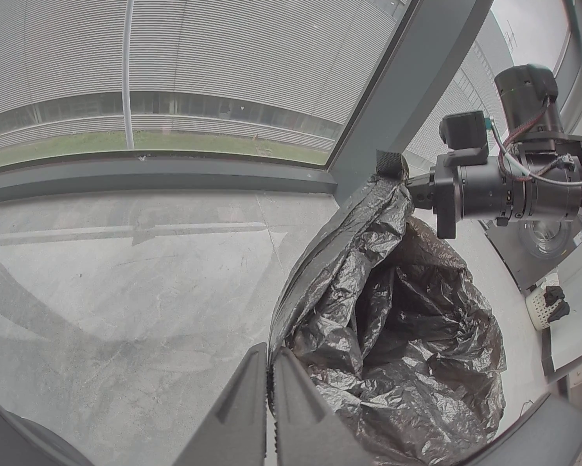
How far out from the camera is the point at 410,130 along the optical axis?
435 mm

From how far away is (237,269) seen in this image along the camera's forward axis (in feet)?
1.198

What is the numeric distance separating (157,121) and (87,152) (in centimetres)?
19.8

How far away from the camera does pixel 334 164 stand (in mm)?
638

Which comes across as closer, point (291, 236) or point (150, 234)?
point (150, 234)

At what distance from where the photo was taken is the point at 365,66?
0.431 m

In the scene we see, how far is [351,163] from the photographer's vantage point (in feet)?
1.885

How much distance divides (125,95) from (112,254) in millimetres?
331

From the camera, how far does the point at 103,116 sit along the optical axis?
29.3cm

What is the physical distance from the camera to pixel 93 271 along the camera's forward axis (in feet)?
0.801

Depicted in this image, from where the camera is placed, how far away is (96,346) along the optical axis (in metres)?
0.184

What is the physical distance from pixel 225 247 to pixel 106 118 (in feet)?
1.313

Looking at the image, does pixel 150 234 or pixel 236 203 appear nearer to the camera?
pixel 150 234

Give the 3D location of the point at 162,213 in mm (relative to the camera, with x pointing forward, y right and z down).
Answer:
(376, -270, -44)

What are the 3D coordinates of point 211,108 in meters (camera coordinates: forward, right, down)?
(0.399, -0.174, -0.288)

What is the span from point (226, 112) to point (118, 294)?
44.0cm

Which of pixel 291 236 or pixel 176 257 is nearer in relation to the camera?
pixel 176 257

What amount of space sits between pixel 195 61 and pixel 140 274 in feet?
1.401

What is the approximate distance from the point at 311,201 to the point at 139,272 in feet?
1.551

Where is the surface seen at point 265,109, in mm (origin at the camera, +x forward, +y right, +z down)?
(452, -56, -305)

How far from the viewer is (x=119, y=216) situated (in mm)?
328
